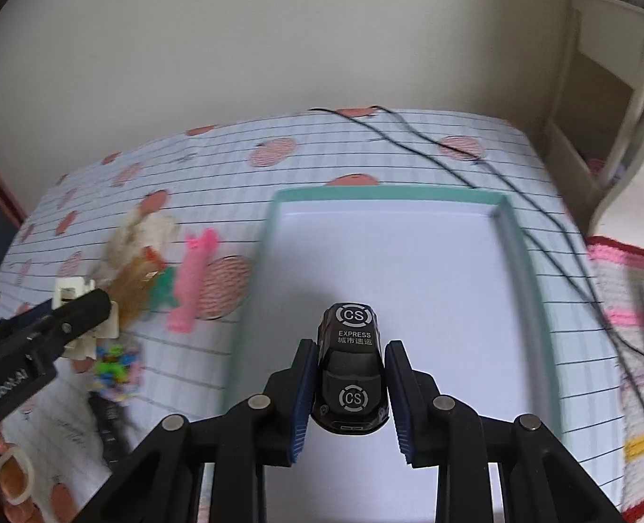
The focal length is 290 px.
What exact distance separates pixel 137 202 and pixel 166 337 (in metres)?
0.265

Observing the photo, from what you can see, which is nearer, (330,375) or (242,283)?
(330,375)

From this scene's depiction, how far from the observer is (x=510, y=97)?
370mm

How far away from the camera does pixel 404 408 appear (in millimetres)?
73

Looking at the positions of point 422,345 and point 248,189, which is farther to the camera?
point 248,189

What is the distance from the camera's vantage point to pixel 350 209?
28.6 centimetres

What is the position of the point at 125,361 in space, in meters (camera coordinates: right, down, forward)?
(-0.176, 0.085, 0.203)

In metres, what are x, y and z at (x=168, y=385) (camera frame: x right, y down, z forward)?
(-0.137, 0.106, 0.213)

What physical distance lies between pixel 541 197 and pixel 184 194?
0.462 meters

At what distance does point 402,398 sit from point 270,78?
523mm

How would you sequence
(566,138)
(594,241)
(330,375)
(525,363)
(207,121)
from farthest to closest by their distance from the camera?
(207,121) > (566,138) > (594,241) > (525,363) > (330,375)

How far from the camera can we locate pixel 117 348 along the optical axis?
20.3 centimetres

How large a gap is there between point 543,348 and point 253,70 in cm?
55.9

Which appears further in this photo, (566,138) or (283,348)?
(566,138)

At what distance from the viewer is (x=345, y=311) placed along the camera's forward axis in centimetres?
12.9

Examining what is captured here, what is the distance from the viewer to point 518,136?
345mm

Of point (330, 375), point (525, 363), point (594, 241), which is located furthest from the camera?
point (594, 241)

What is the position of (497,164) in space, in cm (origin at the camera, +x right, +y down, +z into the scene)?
(22.3, -12.8, 31.0)

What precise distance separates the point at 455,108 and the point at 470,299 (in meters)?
0.384

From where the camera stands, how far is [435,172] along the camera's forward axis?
0.311 metres

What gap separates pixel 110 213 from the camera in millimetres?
391

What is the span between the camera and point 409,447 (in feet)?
0.210

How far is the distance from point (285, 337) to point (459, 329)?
0.136 meters
